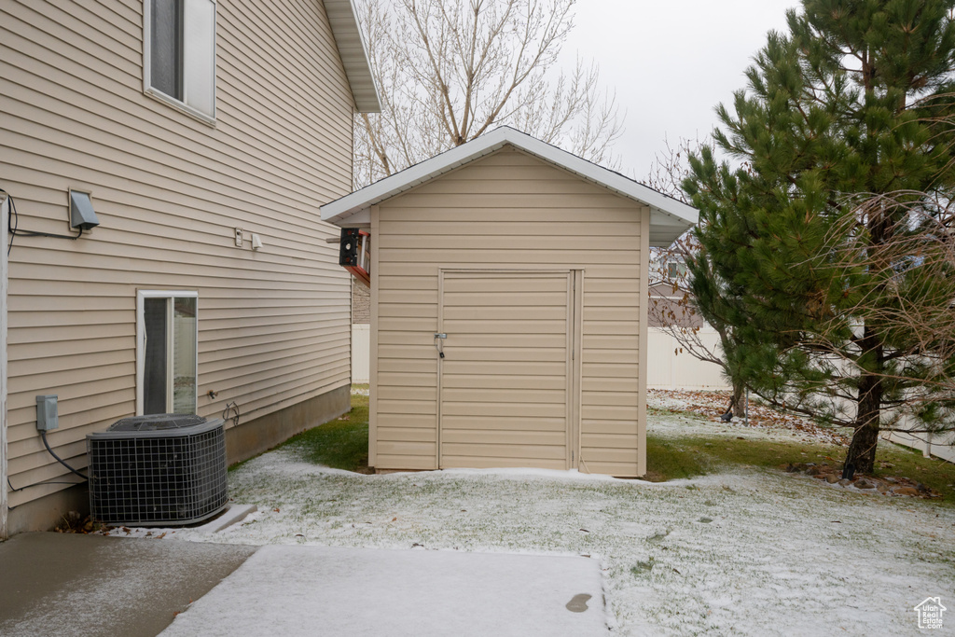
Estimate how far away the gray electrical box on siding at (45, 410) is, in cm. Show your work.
Opposite edges: (46, 394), (47, 431)
Actual size ≈ 25.2 cm
Size in pixels = √((47 - 46)² + (431 - 394)²) = 37 px
Focal length ≈ 700 px
Distance from the camera = focal length × actual size / size in pixels = 700 × 25.2 / 37 = 476.8 cm
